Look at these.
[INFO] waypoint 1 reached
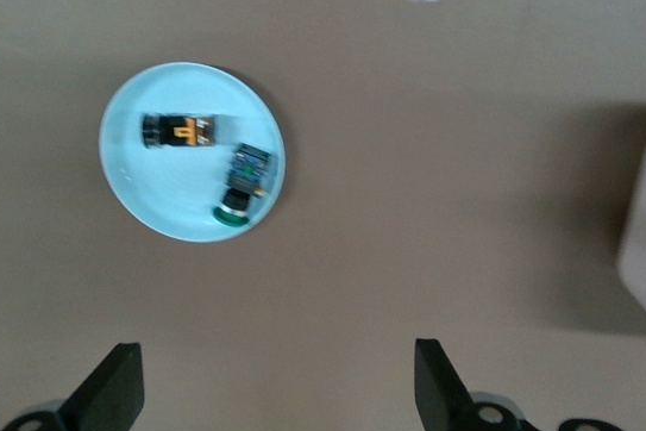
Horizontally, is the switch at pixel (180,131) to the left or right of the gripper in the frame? left
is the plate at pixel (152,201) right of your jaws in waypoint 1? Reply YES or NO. NO
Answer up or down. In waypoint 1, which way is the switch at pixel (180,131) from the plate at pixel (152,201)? up
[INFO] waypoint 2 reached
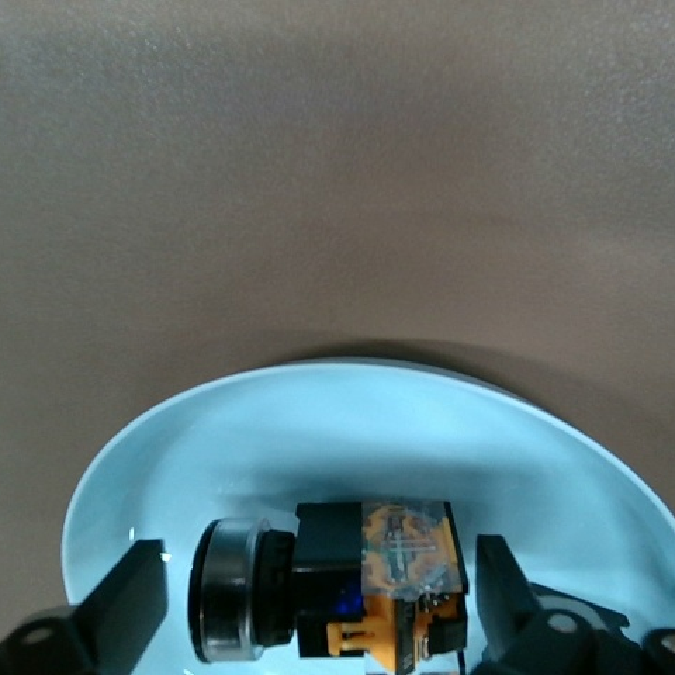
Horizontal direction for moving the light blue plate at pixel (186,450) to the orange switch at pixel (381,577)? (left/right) right
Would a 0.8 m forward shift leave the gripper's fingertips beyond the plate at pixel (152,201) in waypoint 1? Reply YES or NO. YES
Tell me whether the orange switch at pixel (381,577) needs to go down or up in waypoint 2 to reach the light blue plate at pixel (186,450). up
